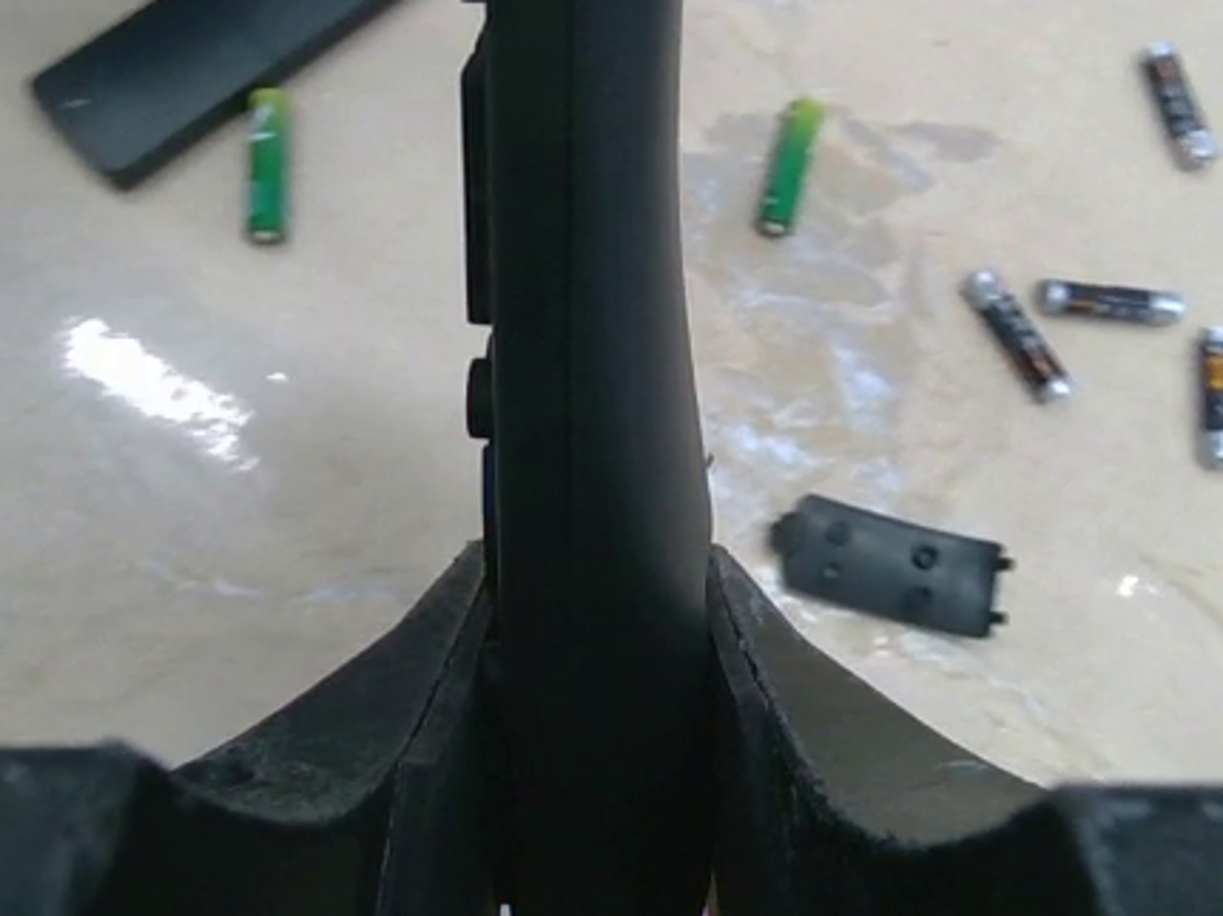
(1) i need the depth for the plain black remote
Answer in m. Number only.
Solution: 0.310
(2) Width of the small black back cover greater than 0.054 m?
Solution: no
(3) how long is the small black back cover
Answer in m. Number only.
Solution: 0.063
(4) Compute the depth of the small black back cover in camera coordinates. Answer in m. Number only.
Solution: 0.299
